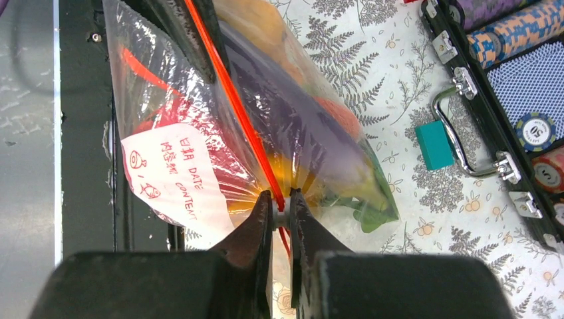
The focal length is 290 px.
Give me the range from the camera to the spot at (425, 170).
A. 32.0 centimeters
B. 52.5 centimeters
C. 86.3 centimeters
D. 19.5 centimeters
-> A
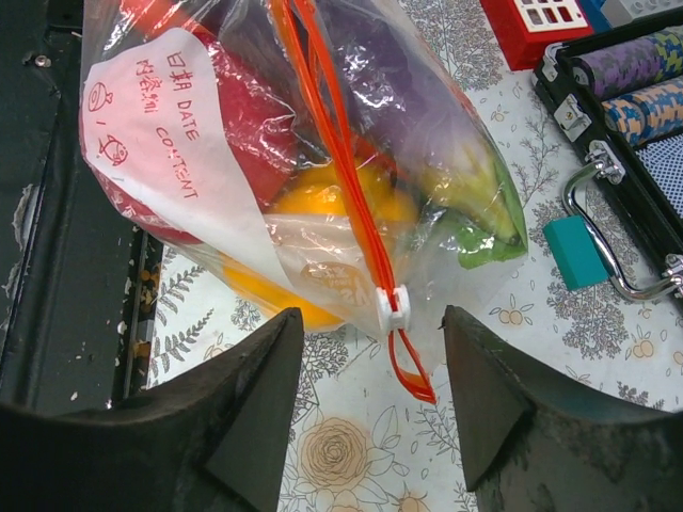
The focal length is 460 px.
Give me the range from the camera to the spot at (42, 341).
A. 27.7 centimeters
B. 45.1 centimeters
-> A
